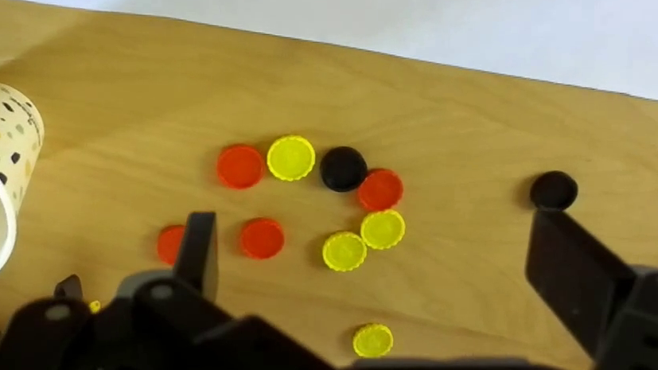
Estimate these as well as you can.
The distance between the lens and the spot at pixel (550, 127) is 42 cm.
The nearer to the camera, of the spot at pixel (177, 33) and the spot at pixel (518, 118), is the spot at pixel (177, 33).
The distance between the camera and the spot at pixel (15, 323) comes out to 10 cm.
Looking through the camera, the spot at pixel (233, 9) is about 34 cm away.
From the viewpoint of this photo, the spot at pixel (145, 25) is 34 cm away.
The z-distance from the camera to the spot at pixel (652, 282) is 12 cm.
